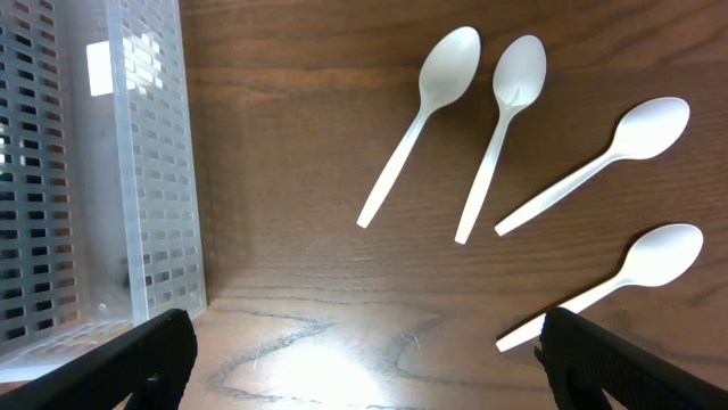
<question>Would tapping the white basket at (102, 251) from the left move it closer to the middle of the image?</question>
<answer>Yes.</answer>
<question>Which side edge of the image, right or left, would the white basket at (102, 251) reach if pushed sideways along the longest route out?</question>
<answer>Right.</answer>
